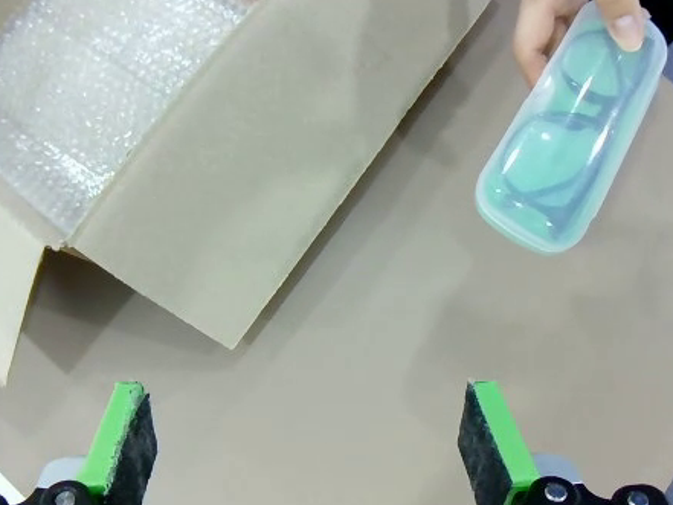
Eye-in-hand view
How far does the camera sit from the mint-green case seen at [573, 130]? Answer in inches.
Approximately 9.8 in.
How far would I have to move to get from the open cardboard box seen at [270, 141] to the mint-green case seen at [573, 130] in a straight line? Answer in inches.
Approximately 7.1 in.
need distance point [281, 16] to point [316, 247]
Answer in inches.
Approximately 6.3 in.
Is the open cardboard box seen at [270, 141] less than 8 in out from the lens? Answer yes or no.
No.
